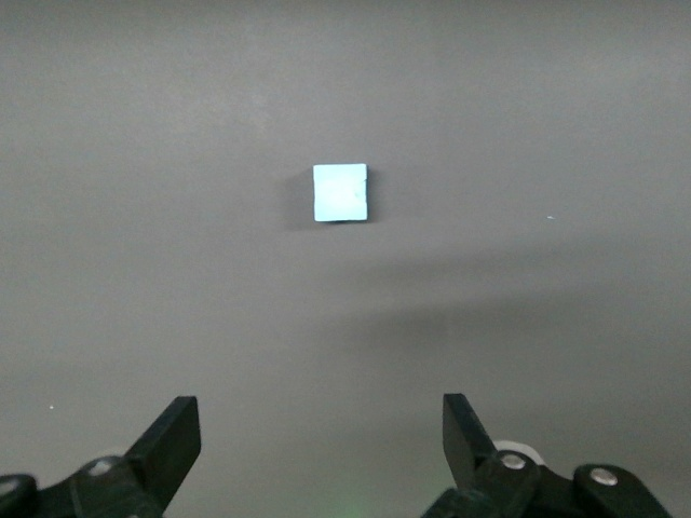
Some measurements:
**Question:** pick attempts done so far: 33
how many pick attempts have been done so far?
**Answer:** 33 pick attempts have been done so far.

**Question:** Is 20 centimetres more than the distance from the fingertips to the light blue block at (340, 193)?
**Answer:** no

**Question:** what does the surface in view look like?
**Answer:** it's a plain, smooth grey surface with some soft shadows on it.

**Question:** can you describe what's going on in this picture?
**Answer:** a pale blue, square-looking block sits alone on a plain grey surface. two black gripper fingers with metal screws poke in from the bottom corners, and they're open with nothing held between them.

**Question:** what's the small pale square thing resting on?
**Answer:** on the grey surface

